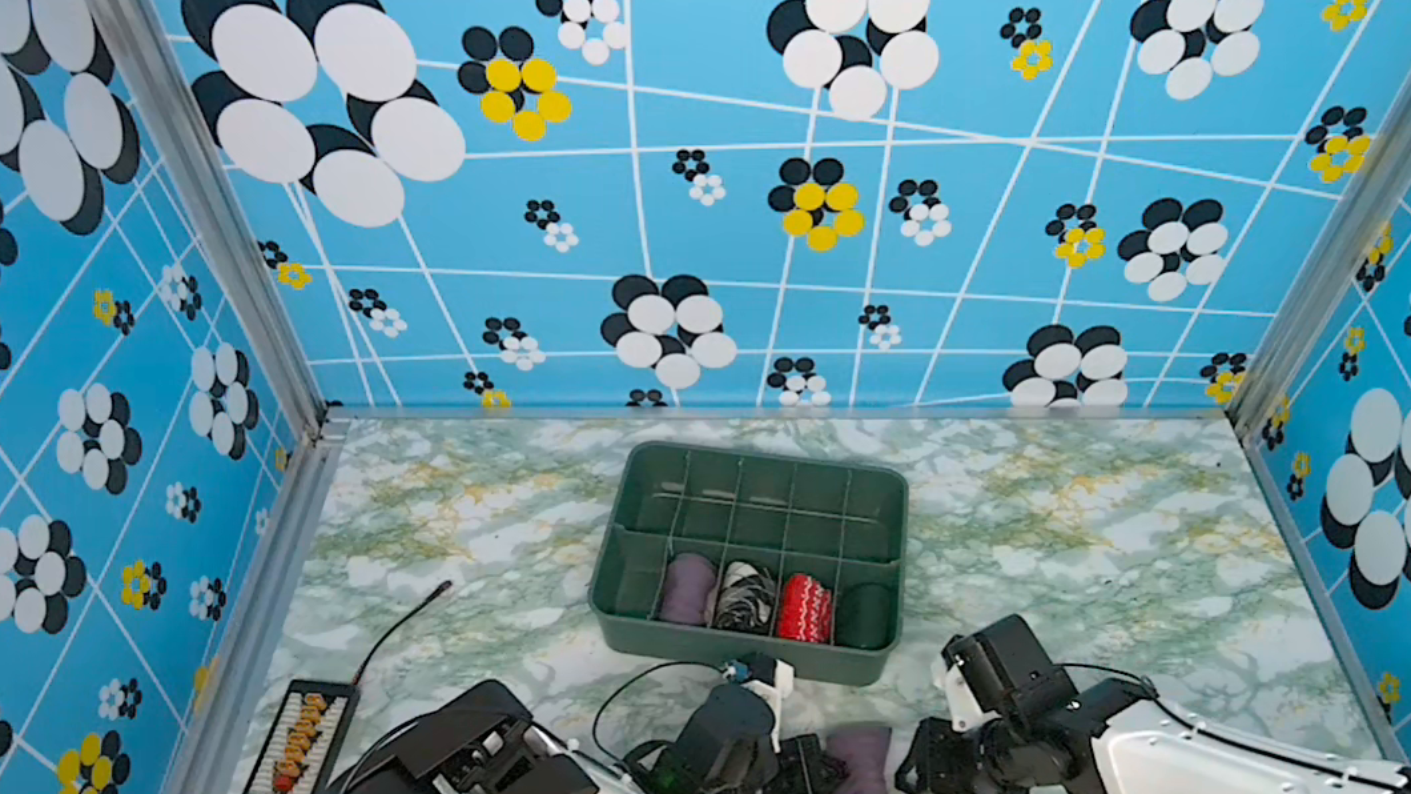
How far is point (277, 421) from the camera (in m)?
1.202
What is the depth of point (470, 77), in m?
0.937
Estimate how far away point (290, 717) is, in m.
0.949
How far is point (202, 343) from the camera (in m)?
1.043
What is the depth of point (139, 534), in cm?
91.4
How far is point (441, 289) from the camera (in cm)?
113.4
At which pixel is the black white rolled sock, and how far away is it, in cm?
(746, 594), 97.8 cm
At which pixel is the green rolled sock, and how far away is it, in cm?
(863, 601), 98.7 cm
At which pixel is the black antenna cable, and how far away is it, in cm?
(442, 588), 106.7 cm
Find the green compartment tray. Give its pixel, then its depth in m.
(798, 554), 1.008 m
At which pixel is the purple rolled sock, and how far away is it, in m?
(690, 576), 0.998 m
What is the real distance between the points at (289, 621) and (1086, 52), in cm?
97.9
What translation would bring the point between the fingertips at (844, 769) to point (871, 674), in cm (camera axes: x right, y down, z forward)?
3.6, -7.6, 7.1
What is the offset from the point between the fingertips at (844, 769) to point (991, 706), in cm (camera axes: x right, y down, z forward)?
9.1, -9.3, -16.5
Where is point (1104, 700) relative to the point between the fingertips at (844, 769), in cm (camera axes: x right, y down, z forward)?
14.6, -11.4, -24.5
